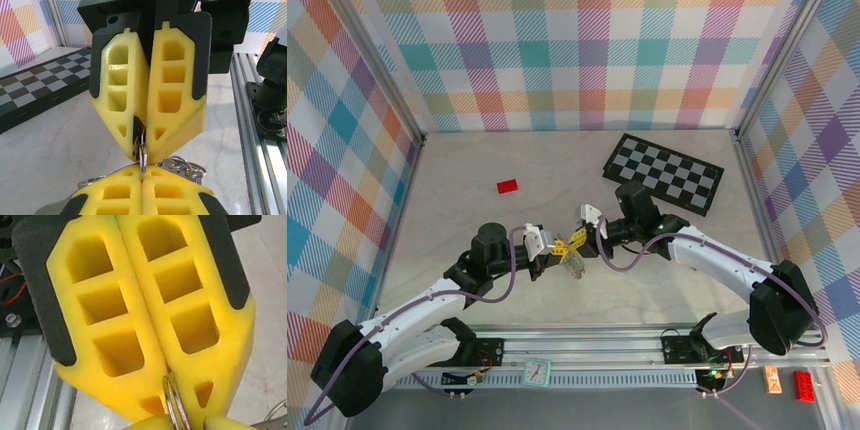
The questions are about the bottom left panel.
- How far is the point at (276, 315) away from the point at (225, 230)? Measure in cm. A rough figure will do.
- That's roughly 26 cm.
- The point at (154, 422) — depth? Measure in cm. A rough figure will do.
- 9 cm or so.
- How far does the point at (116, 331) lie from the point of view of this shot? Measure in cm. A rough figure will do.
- It's roughly 10 cm from the lens.
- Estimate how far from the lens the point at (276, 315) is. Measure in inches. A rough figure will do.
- Its depth is about 13 in.
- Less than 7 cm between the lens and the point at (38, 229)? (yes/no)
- no
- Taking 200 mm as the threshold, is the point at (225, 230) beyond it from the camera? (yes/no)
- no
